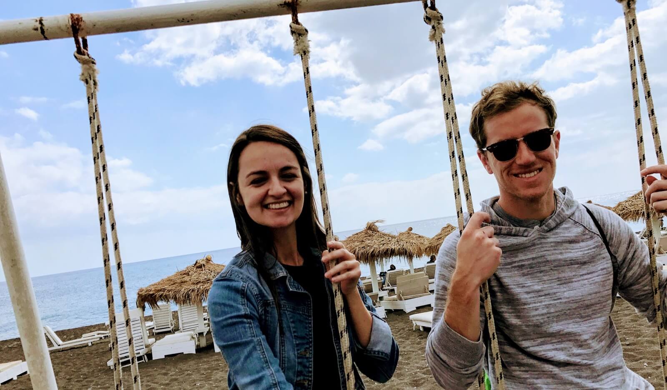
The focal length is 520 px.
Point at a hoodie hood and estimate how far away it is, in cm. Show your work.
Pixel: (544, 226)
Opposite edges: (465, 221), (577, 206)
Size in the image = sqrt((577 - 465)^2 + (221 - 206)^2) = 113 px
Real size ≈ 22.5 cm
Depth = focal length * real size / size in the image = 520 * 22.5 / 113 = 103.5 cm
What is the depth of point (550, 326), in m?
0.964
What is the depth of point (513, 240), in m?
1.007
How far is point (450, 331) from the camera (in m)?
0.893
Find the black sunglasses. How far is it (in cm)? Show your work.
Pixel: (513, 145)
Opposite edges: (480, 149), (553, 134)
Size in the image = sqrt((553 - 480)^2 + (149 - 134)^2) = 75 px
Real size ≈ 13.9 cm
Depth = focal length * real size / size in the image = 520 * 13.9 / 75 = 96.4 cm
